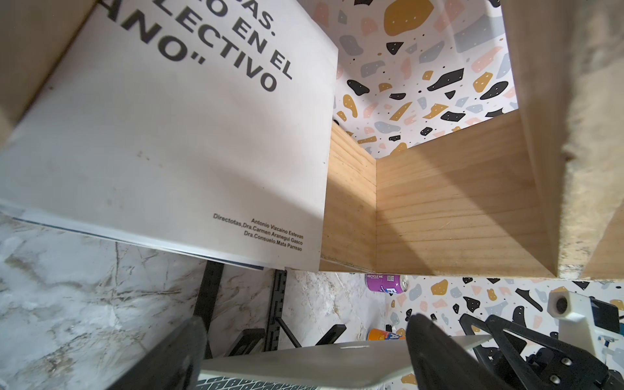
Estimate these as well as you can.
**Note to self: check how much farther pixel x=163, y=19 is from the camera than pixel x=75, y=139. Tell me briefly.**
Taking pixel x=75, y=139 as the reference, pixel x=163, y=19 is farther away by 31mm.

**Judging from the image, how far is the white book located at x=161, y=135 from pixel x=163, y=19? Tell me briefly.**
The estimated distance from pixel x=163, y=19 to the white book located at x=161, y=135 is 63mm.

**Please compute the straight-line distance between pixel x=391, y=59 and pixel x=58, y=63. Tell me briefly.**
As the crow flies, pixel x=391, y=59 to pixel x=58, y=63 is 429mm.

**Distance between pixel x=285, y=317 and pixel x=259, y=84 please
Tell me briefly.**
The distance separating pixel x=285, y=317 and pixel x=259, y=84 is roughly 439mm.

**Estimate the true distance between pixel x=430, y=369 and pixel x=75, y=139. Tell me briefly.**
The direct distance between pixel x=430, y=369 and pixel x=75, y=139 works out to 159mm.

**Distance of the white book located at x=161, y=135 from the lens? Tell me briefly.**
The distance between the lens and the white book located at x=161, y=135 is 106mm.

